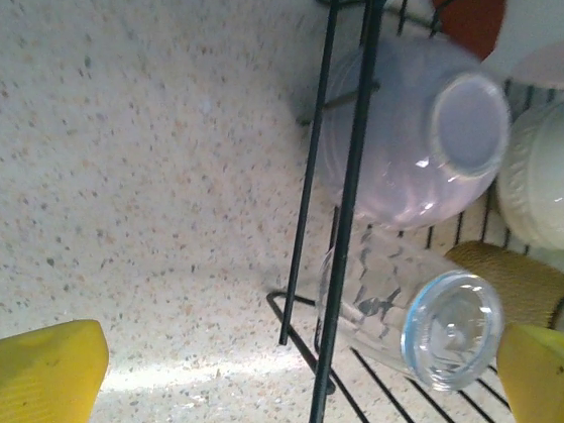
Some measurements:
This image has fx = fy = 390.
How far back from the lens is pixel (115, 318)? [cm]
about 22.1 centimeters
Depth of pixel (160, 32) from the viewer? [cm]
about 21.6 centimeters
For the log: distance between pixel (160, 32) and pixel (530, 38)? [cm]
about 20.3 centimeters
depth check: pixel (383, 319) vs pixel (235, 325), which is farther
pixel (235, 325)
